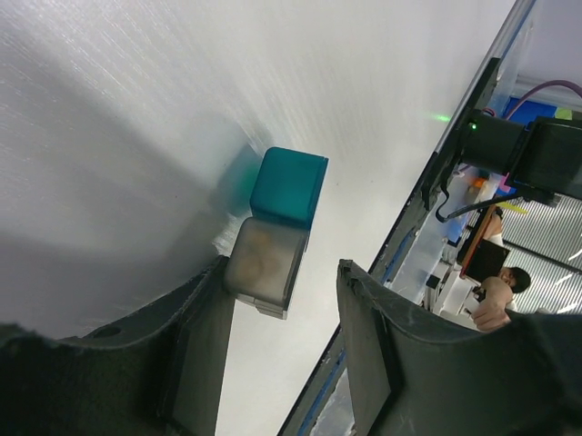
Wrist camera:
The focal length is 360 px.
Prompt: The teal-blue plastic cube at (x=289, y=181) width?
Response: Roughly 2.1 cm.

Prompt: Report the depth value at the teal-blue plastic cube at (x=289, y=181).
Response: Somewhere near 11.9 cm.

